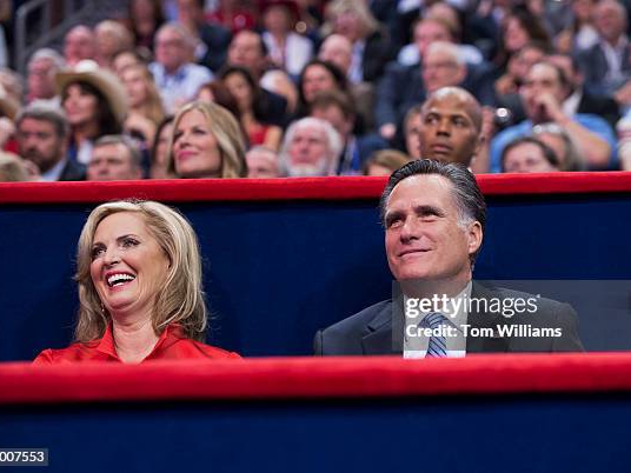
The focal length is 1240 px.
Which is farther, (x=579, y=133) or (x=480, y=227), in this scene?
(x=579, y=133)

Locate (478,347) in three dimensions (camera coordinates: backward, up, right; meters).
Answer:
(-2.53, -0.23, 0.33)

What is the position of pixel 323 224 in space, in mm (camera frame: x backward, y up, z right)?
(-2918, 29, 18)

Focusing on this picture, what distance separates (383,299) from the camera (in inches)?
114

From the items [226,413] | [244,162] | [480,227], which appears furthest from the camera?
[244,162]

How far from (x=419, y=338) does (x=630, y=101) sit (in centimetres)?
373

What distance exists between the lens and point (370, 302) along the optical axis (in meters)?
2.88

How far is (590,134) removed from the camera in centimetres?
503

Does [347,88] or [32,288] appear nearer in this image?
[32,288]

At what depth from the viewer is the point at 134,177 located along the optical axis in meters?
4.20

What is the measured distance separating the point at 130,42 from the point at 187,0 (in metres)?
0.73

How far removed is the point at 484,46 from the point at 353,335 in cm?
462

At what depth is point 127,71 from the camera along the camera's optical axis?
5.75 meters

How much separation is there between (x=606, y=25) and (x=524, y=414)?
5.39m

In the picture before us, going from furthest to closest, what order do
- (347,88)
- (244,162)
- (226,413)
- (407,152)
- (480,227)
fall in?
(347,88), (407,152), (244,162), (480,227), (226,413)

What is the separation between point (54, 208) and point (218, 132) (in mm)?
915

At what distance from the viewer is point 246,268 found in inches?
115

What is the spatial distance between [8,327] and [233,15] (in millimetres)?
5052

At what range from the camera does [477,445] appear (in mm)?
1613

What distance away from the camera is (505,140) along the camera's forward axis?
16.2 ft

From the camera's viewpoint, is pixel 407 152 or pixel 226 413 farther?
pixel 407 152

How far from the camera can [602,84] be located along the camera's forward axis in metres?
6.43

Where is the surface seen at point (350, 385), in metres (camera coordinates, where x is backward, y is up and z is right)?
(-1.58, -0.19, 0.04)
